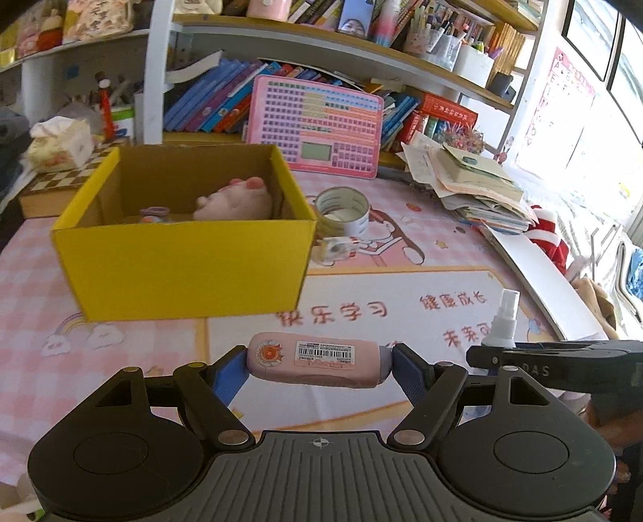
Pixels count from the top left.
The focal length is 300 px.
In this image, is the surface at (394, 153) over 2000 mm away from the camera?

no

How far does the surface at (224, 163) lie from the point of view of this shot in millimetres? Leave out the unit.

393

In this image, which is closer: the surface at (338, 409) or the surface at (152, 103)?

surface at (338, 409)

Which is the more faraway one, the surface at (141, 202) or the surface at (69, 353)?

surface at (141, 202)

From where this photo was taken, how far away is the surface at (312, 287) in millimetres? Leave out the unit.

373

